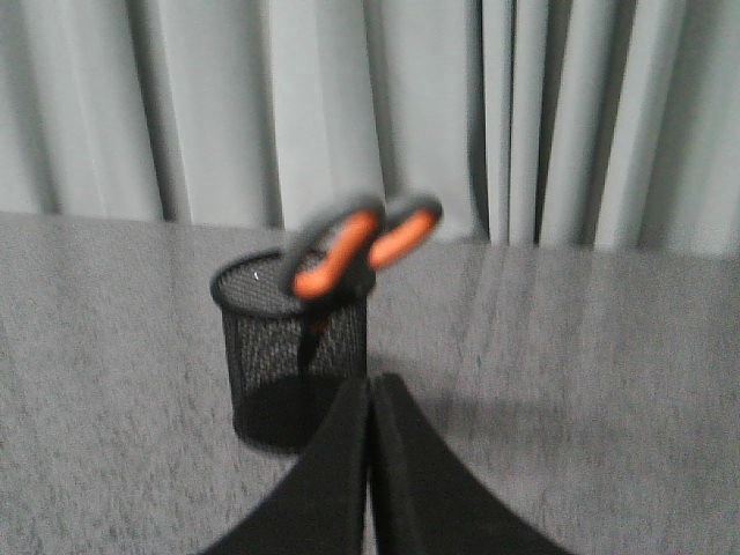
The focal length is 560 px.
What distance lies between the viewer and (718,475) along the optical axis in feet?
0.973

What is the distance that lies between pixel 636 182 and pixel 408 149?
0.249 meters

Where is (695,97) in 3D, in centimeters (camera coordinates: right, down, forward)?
(32.6, -17.0, 58.1)

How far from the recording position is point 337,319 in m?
0.288

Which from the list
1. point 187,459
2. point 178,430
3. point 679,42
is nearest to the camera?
point 187,459

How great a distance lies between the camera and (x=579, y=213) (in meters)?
0.650

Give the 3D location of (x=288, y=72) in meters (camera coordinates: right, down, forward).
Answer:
(-0.092, -0.206, 0.607)

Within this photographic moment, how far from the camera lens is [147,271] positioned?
0.552 m

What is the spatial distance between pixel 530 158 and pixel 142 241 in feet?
1.420

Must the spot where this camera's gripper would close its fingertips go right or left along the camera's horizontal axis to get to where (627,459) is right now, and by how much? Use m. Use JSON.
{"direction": "right", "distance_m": 0.136}

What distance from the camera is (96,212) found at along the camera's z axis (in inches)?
28.60

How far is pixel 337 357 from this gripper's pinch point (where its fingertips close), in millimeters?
187

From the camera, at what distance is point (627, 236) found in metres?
0.632

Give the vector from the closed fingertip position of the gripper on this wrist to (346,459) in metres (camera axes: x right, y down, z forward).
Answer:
(-0.005, -0.004, -0.036)

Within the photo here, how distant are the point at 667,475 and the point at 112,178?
2.097ft

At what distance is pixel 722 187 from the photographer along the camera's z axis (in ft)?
1.965

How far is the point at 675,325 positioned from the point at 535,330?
0.112m

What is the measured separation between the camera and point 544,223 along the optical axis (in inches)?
25.89

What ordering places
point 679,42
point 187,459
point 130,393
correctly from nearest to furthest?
1. point 187,459
2. point 130,393
3. point 679,42

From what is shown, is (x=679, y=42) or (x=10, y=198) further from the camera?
(x=10, y=198)

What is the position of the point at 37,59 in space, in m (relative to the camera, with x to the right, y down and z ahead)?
(-0.398, -0.243, 0.674)

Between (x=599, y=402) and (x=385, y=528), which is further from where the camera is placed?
(x=599, y=402)

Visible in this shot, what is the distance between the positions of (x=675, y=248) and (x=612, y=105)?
0.580ft

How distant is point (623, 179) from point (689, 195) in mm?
77

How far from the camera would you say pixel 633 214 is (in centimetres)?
62.2

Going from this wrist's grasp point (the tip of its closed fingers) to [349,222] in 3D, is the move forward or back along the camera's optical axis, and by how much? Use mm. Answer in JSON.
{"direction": "forward", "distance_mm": 123}

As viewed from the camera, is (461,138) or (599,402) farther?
(461,138)
